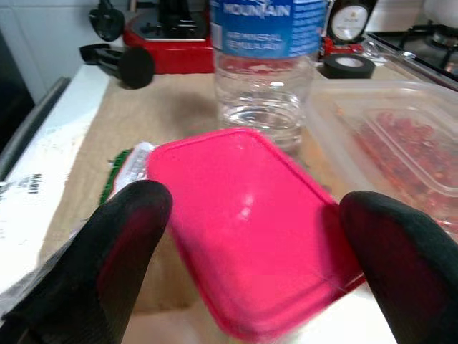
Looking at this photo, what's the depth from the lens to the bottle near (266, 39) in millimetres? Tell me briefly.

I'd estimate 143 millimeters.

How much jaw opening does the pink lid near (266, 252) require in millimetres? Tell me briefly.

59 millimeters

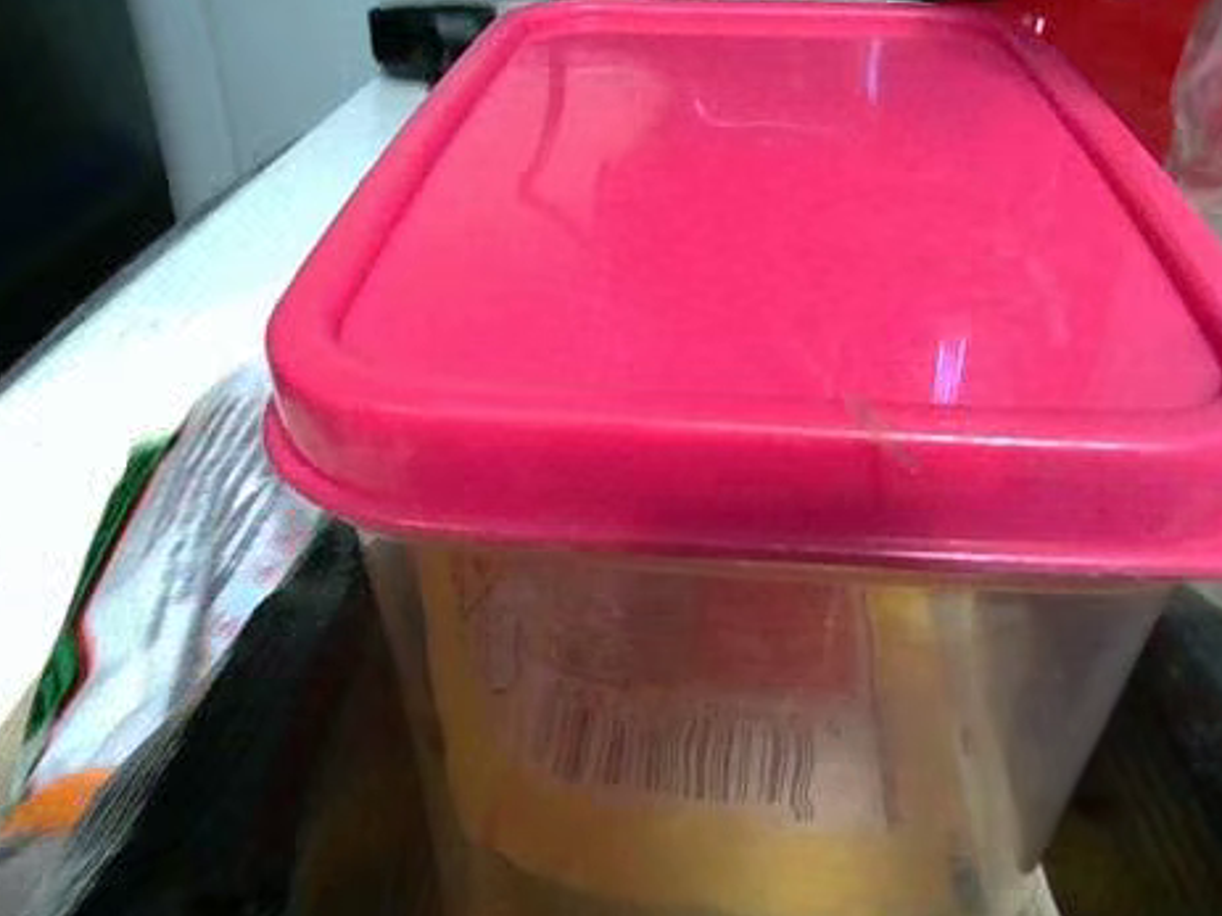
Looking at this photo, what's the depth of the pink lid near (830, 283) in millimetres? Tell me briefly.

I'd estimate 69 millimeters.

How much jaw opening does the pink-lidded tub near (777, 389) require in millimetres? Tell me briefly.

67 millimeters

